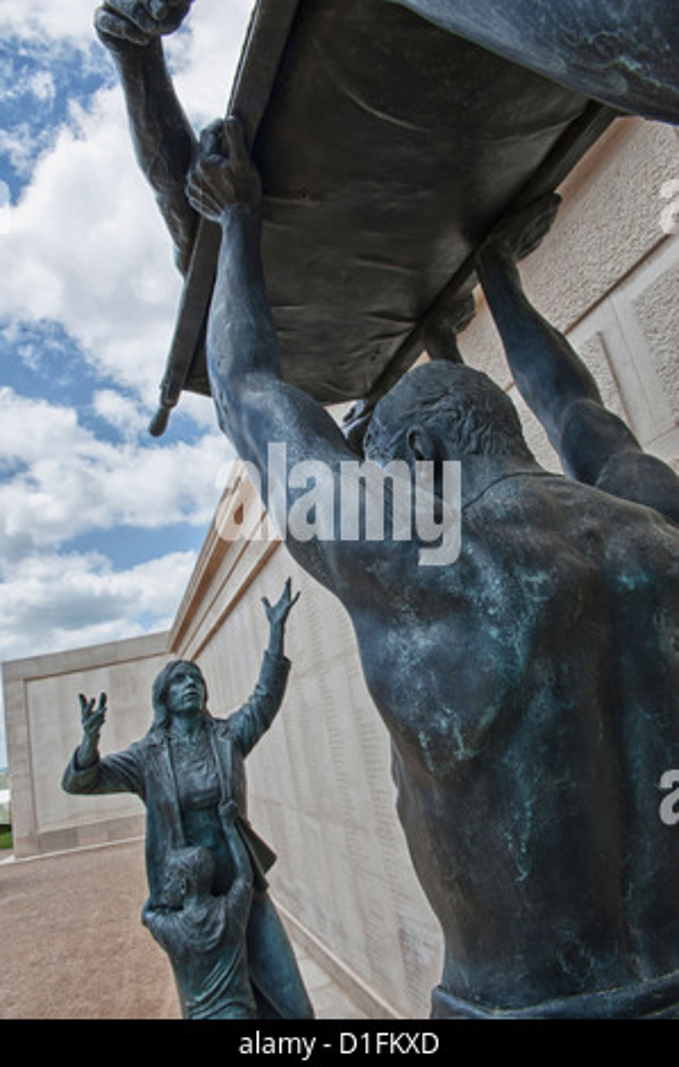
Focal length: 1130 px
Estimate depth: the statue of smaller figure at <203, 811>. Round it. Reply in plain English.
The depth of the statue of smaller figure at <203, 811> is 4.6 meters.

